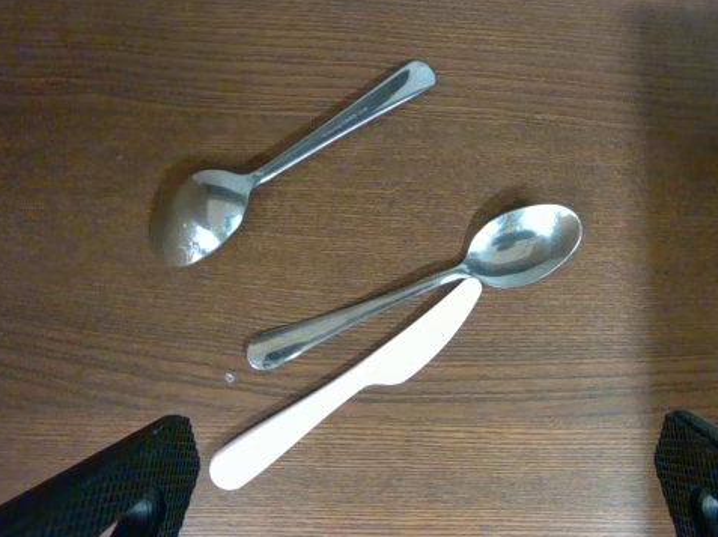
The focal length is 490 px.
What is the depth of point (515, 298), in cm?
27.8
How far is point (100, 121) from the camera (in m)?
0.276
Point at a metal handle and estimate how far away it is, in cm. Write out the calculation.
Location: (410, 80)
Edge pixels: (250, 177), (430, 68)
Apparent span = sqrt((430 - 250)^2 + (177 - 68)^2) = 210 px
Actual span: about 12.2 cm
Depth = focal length * actual span / apparent span = 490 * 12.2 / 210 = 28.5 cm
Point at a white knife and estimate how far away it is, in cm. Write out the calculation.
Location: (250, 453)
Edge pixels: (213, 482), (476, 302)
Apparent span = sqrt((476 - 213)^2 + (482 - 302)^2) = 319 px
Actual span: about 17.0 cm
Depth = focal length * actual span / apparent span = 490 * 17.0 / 319 = 26.1 cm
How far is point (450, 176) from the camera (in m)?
0.284
